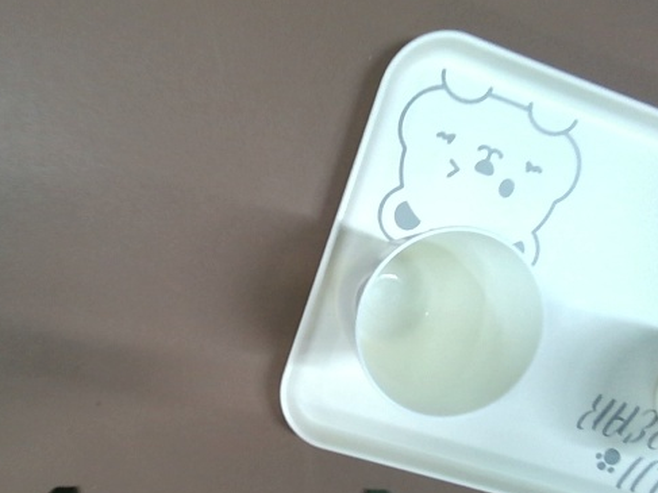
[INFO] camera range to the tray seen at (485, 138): 269 mm
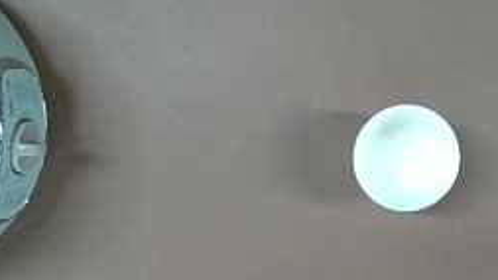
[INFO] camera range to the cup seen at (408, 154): 568 mm
